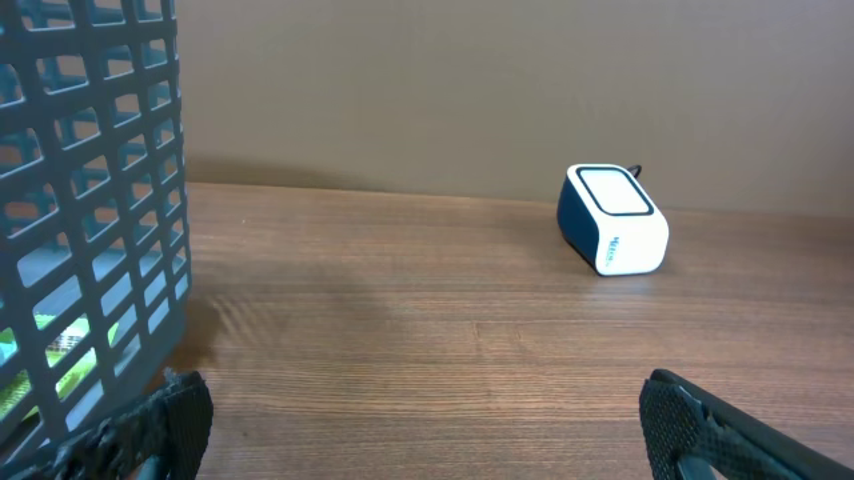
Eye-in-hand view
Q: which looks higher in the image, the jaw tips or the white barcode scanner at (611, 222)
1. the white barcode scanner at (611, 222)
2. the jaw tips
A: 1.
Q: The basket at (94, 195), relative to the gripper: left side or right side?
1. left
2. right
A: 1.
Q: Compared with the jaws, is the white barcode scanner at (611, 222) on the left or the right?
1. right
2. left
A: 1.
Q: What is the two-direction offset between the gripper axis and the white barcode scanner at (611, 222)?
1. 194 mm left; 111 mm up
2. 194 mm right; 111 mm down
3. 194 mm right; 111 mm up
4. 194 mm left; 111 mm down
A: 2.
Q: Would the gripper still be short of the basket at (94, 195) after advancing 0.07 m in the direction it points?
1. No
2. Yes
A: 2.
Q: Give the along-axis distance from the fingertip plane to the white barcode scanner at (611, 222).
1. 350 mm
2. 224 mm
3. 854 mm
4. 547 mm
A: 1.
